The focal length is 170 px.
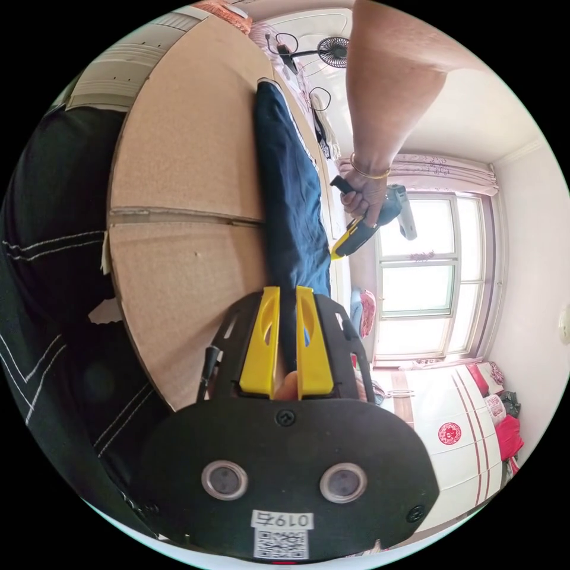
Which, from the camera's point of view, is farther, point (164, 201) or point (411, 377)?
point (411, 377)

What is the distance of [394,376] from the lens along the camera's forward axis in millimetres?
3086

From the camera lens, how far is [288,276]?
0.27 meters

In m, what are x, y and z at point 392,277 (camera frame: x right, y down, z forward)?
(2.370, -0.264, 3.272)

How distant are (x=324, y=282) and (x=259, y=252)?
325 mm

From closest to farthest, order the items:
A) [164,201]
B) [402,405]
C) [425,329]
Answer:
[164,201], [402,405], [425,329]

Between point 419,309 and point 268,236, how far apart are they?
14.155 ft

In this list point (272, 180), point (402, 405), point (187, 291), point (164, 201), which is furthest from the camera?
point (402, 405)

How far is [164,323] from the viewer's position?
116 mm

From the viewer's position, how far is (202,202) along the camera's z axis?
0.14 meters

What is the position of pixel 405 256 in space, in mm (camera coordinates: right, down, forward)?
(2610, -730, 3079)

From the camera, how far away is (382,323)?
3566mm

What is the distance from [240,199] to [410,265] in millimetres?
4044

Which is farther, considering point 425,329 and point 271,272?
point 425,329

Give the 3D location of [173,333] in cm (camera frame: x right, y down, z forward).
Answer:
(-10.0, 3.9, 12.3)

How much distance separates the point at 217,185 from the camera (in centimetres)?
15.8

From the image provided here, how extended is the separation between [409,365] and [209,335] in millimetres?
4662

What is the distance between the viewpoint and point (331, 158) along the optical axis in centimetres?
132.9

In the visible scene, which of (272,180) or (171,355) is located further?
(272,180)

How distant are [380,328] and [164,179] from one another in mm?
4382

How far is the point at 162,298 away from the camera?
0.381 feet

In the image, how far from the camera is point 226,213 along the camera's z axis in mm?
174

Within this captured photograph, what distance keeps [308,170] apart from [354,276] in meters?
3.36
